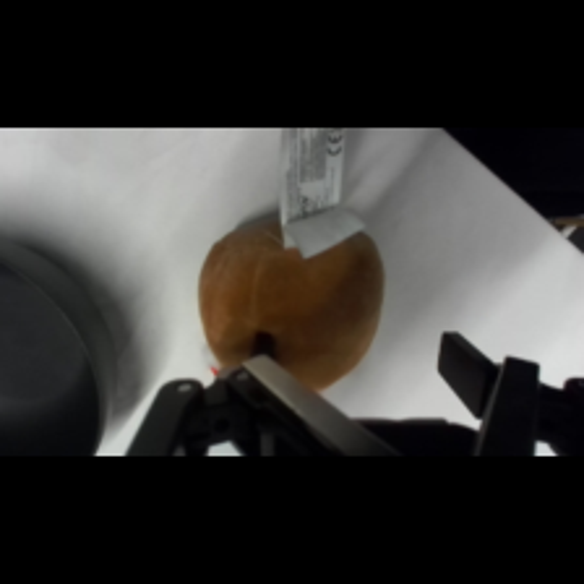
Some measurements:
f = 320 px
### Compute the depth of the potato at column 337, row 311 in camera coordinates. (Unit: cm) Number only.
15.9

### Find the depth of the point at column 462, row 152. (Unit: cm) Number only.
20.2

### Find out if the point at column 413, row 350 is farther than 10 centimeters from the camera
yes

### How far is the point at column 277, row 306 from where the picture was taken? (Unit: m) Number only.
0.151

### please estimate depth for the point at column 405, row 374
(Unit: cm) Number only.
24.0

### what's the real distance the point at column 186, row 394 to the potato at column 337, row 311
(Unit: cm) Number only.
8.6

